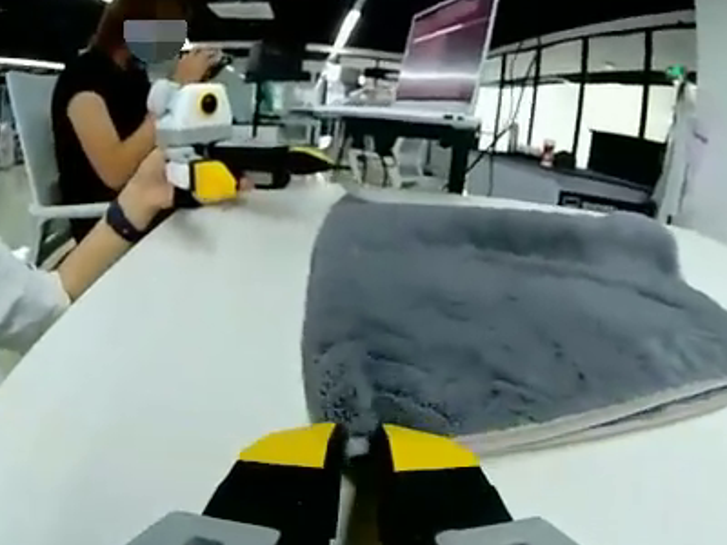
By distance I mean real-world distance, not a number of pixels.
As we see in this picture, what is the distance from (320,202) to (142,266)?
10.62 inches

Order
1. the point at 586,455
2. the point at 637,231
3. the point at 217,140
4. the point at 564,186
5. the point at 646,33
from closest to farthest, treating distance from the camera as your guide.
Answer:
the point at 586,455 < the point at 637,231 < the point at 217,140 < the point at 564,186 < the point at 646,33

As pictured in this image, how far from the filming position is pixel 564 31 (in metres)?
3.830

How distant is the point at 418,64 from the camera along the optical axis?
72.0 cm

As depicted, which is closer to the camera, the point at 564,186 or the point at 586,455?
the point at 586,455

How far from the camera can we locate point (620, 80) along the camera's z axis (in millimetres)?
3107

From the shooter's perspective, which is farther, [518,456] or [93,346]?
[93,346]

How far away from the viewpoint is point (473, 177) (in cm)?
295.6

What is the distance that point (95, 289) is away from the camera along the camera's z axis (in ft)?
0.670

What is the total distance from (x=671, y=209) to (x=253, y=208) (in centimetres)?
254.7

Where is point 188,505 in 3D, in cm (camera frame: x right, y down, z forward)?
(-5.2, 7.2, 9.3)

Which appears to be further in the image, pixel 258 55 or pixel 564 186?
pixel 258 55

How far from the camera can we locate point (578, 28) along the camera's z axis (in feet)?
11.618

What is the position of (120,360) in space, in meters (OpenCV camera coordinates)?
(-0.112, 0.043, 0.151)

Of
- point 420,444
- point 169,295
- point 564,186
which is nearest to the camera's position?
point 420,444

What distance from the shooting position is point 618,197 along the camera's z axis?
6.855 feet

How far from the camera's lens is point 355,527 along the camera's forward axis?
0.318 feet

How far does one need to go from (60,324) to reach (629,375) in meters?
0.305

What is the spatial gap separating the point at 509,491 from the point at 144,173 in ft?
1.446

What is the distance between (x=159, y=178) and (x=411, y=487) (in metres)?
0.406

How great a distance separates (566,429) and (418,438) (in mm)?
82

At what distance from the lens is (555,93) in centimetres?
430.5

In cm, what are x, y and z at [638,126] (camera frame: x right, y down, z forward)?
(283.0, -143.3, 297.1)
